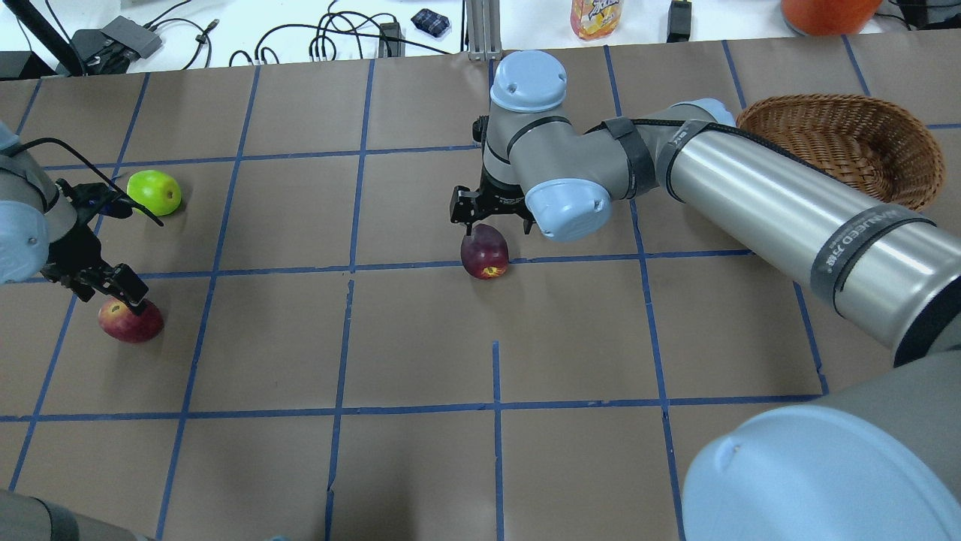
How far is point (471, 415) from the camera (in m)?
0.778
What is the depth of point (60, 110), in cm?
108.9
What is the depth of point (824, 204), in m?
0.356
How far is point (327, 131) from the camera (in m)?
1.025
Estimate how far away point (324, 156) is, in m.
0.994
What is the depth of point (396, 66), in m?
1.082
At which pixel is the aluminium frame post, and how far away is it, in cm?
(483, 16), 97.7 cm
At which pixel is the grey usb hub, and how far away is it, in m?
(141, 40), 1.226 m
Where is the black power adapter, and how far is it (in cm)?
(679, 14), 116.6 cm
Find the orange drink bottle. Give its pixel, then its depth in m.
(589, 19), 1.146 m
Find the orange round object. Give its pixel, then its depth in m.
(816, 17), 1.099 m
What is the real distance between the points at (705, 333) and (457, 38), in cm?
84.8
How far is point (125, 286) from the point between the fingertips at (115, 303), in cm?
10.7
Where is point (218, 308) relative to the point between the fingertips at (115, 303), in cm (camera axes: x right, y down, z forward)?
11.7, 1.4, 8.0
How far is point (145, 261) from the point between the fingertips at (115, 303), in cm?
14.9
